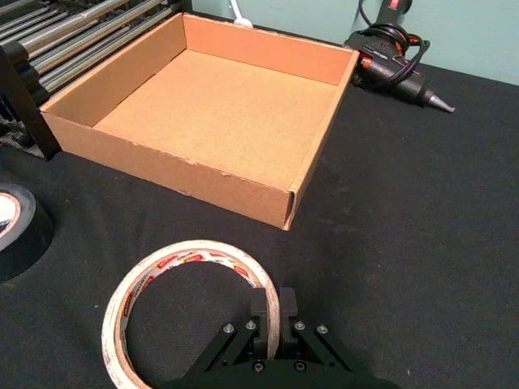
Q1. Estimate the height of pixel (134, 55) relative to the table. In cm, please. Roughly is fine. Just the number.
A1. 3

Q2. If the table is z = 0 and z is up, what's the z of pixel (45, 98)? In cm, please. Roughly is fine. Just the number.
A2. 4

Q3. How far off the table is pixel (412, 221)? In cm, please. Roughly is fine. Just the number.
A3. 0

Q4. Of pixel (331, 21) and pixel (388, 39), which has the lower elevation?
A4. pixel (331, 21)

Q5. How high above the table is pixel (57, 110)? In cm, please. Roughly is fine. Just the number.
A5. 3

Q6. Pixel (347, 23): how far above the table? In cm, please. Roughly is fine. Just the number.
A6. 2

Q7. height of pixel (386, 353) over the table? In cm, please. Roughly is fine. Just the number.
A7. 0

